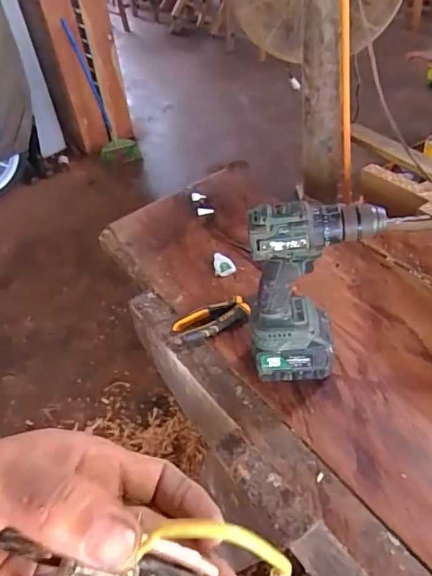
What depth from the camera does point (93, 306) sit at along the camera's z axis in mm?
2019

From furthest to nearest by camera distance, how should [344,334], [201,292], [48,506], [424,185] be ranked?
1. [424,185]
2. [201,292]
3. [344,334]
4. [48,506]

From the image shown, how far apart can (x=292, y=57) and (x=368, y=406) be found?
123.7 cm

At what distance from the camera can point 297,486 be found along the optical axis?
0.604 m

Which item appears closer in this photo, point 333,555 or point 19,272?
point 333,555

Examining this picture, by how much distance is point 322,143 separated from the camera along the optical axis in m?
1.089

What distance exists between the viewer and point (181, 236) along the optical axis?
1.024m

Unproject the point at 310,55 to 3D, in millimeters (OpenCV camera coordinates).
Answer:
(187, -463, 959)

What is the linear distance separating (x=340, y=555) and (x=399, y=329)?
0.330 m

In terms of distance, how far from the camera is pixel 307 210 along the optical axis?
21.96 inches

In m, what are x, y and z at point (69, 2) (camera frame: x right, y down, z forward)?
(-0.733, -1.432, 2.423)

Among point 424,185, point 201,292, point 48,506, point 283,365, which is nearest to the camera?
point 48,506

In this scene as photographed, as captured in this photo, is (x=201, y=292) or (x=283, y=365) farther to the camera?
(x=201, y=292)

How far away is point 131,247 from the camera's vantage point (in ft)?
3.284

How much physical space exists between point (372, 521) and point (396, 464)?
3.02 inches

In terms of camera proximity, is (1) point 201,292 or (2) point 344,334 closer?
(2) point 344,334

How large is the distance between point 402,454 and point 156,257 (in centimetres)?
56.1

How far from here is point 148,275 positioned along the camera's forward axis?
930 mm

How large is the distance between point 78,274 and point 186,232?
1300 mm

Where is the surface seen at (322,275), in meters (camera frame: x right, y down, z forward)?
(0.191, -0.024, 0.881)

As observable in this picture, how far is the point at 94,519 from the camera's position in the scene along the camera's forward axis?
185mm

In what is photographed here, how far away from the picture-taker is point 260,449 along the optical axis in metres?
0.645

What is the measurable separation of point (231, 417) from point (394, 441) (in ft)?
0.699
